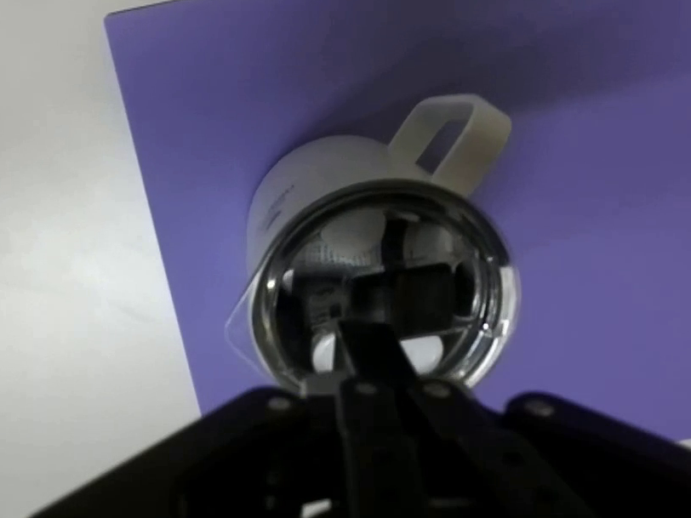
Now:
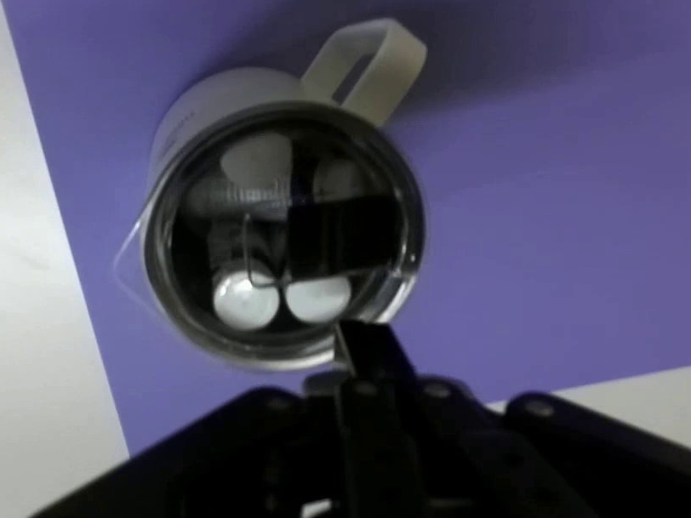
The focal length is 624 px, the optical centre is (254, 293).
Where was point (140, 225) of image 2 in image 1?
[249, 293]
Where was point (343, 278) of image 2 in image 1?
[435, 336]
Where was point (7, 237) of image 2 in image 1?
[116, 295]
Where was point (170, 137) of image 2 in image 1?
[270, 207]
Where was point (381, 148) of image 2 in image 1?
[472, 218]
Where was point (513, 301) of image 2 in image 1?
[607, 350]
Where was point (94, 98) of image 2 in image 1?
[196, 168]
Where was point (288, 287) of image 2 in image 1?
hidden
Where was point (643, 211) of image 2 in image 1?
out of view
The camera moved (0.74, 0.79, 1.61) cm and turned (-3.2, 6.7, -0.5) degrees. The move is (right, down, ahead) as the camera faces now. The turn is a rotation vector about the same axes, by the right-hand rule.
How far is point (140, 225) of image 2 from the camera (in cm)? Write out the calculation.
Same point in image 1: (249, 293)
Lens distortion: small
Without the rotation = (249, 293) rotated by (3.2, -6.7, 0.5) degrees = (176, 258)
Disparity in x = 176 - 140 = 36 px
Pixels from centre = 176 - 254 = -78 px
Depth = (focal length · move right - pixels from centre · move ahead) / disparity = (624 · 0.74 - (-78) · 1.61) / 36 = (461.76 - (-125.58)) / 36 = 587.34 / 36 = 16.3 cm
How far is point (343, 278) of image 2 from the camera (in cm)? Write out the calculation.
Same point in image 1: (435, 336)
Lens distortion: small
Without the rotation = (435, 336) rotated by (3.2, -6.7, 0.5) degrees = (358, 302)
Disparity in y = 302 - 278 = 24 px
Pixels from centre = 302 - 293 = 9 px
Depth = (focal length · move down - pixels from centre · move ahead) / disparity = (624 · 0.79 - 9 · 1.61) / 24 = (492.96 - 14.49) / 24 = 478.47 / 24 = 19.9 cm
